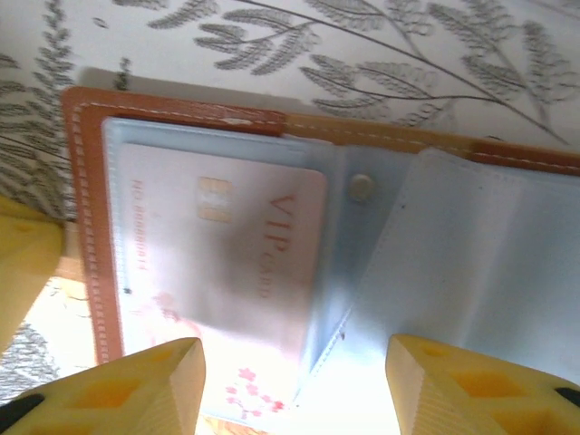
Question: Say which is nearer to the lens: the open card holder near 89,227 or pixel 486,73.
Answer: pixel 486,73

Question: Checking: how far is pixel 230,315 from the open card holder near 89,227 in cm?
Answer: 5.0

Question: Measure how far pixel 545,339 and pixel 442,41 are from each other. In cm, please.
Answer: 7.8

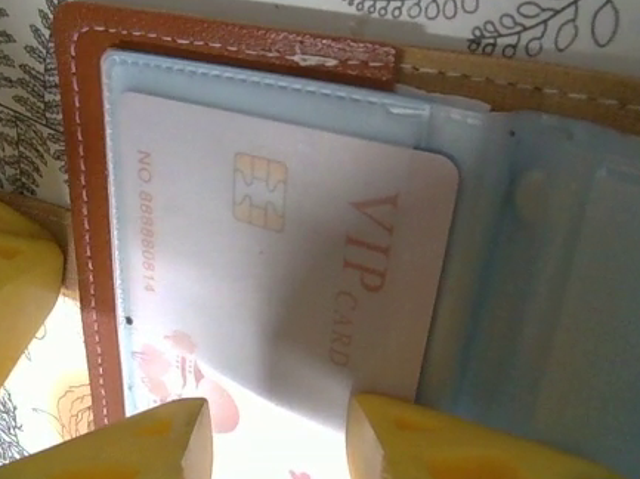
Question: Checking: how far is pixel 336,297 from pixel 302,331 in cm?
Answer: 1.0

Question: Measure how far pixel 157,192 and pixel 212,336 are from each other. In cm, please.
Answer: 2.7

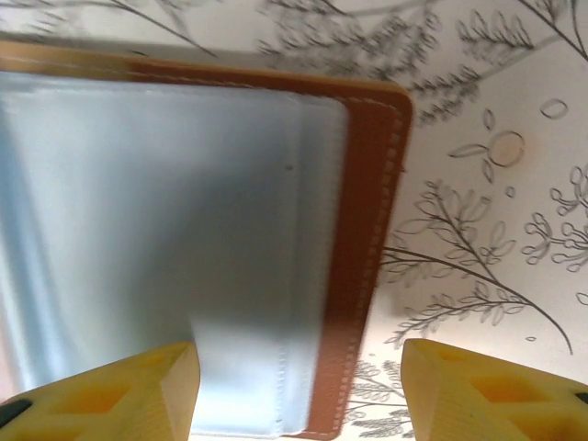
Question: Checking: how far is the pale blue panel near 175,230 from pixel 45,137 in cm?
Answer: 3.2

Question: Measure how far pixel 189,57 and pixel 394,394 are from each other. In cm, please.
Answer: 11.5

